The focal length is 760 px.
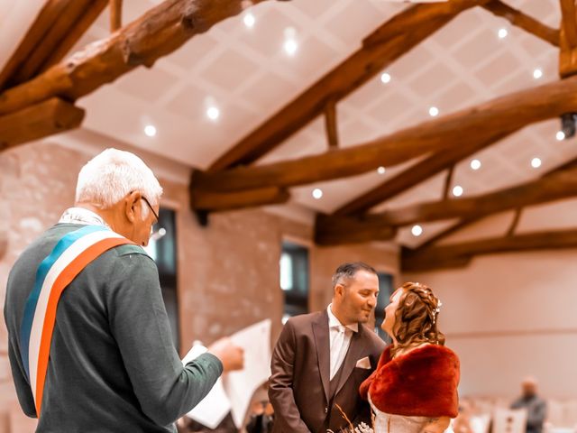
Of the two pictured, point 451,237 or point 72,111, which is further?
point 451,237

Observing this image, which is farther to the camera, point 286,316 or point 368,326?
point 286,316

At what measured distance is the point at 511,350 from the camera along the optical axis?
12.9 meters

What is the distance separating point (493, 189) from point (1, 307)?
797cm

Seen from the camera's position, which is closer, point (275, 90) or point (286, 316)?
point (275, 90)

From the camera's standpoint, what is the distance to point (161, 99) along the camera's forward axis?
299 inches

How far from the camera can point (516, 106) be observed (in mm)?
6738

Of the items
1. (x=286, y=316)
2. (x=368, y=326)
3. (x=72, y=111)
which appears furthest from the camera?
(x=286, y=316)

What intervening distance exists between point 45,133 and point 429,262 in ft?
29.4

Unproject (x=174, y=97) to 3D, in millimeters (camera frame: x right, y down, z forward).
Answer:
(-1150, -1195, 7652)

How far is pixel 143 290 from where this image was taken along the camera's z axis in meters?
1.60

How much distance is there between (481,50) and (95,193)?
7.40 metres

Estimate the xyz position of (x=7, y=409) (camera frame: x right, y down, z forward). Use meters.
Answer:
(-2.47, 1.70, 6.69)

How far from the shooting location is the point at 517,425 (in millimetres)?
9688

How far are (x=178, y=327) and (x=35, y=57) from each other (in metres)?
3.65

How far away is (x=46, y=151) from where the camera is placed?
24.5ft

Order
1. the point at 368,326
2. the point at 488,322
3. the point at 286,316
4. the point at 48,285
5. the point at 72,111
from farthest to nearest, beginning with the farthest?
the point at 488,322 > the point at 286,316 > the point at 72,111 > the point at 368,326 > the point at 48,285

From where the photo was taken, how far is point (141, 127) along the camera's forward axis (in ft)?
26.0

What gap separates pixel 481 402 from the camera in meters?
12.5

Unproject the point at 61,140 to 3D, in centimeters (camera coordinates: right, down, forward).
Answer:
(-229, -77, 765)

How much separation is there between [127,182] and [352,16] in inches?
247

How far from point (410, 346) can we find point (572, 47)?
4.58 meters

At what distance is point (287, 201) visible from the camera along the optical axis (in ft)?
28.8
